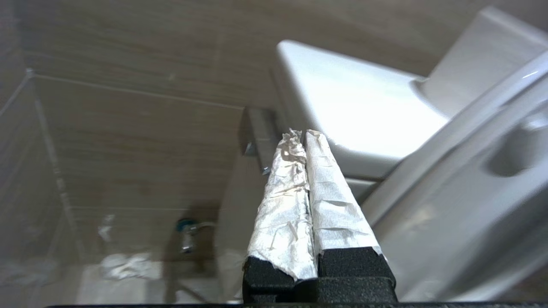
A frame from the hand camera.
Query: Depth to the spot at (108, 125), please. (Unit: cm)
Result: approximately 44.5 centimetres
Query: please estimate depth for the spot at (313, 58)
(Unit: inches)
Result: approximately 12.0 inches
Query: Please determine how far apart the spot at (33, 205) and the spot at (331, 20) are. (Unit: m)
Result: approximately 0.514 metres
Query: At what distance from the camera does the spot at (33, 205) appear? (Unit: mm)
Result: approximately 407 millimetres
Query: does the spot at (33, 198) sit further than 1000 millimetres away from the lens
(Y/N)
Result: N
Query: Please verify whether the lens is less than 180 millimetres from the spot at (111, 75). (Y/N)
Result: N
